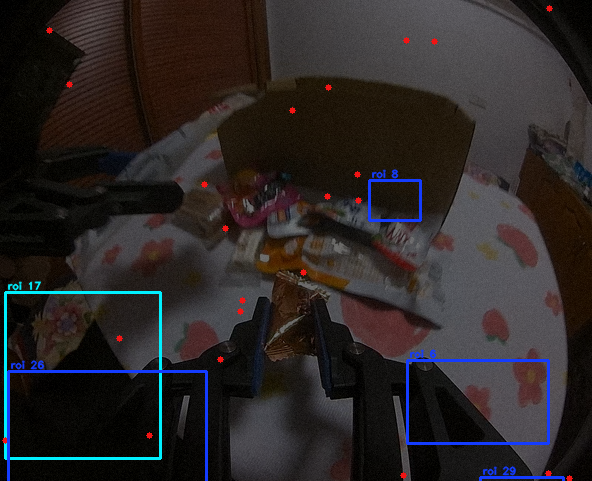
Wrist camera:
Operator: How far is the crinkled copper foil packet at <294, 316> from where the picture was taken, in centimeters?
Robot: 10.7 cm
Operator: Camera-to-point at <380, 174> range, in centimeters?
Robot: 21.0 cm
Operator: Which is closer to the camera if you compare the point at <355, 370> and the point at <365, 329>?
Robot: The point at <355, 370>
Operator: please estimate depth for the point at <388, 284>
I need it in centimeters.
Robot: 15.2 cm
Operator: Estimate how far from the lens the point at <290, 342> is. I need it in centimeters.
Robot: 10.0 cm
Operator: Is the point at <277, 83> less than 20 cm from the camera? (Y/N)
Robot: N
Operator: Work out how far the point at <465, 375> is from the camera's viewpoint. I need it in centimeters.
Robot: 10.3 cm
